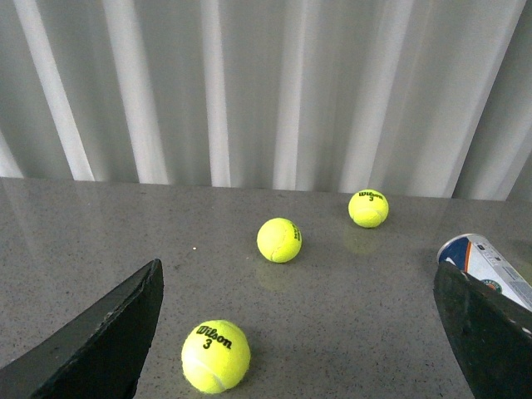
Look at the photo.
<question>How much approach distance remains between the fingertips and the yellow-green ball at (x=279, y=238)? No need to be exact.</question>
<answer>31 cm</answer>
<question>What distance along the pointing axis separates the jaws from the can? No need to be exact.</question>
<answer>23 cm</answer>
<question>Relative to the gripper, is the can on the left? Yes or no?</question>
<answer>no</answer>
